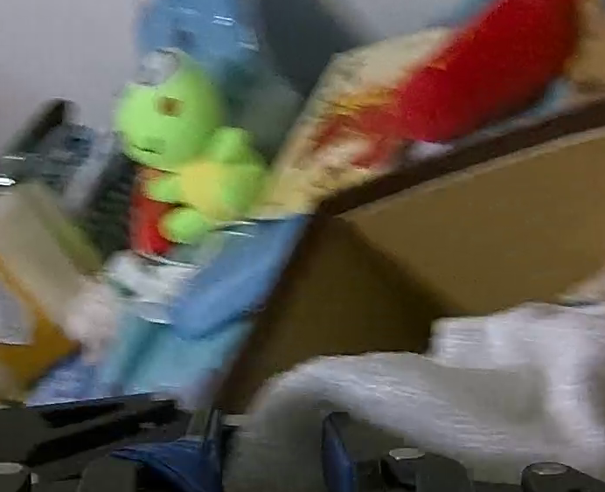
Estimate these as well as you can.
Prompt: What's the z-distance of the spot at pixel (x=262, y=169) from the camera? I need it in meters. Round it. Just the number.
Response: 0.61

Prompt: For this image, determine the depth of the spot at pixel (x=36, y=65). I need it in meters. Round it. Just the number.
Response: 1.09

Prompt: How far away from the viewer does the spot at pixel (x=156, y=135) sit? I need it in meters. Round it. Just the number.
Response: 0.60

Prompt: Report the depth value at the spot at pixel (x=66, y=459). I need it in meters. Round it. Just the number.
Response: 0.16

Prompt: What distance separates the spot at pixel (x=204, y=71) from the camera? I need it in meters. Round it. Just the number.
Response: 0.59

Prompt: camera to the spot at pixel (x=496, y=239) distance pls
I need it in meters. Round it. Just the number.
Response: 0.26

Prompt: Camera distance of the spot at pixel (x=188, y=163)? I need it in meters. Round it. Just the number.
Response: 0.62

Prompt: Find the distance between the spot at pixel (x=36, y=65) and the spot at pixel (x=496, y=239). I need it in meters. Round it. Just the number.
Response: 1.06

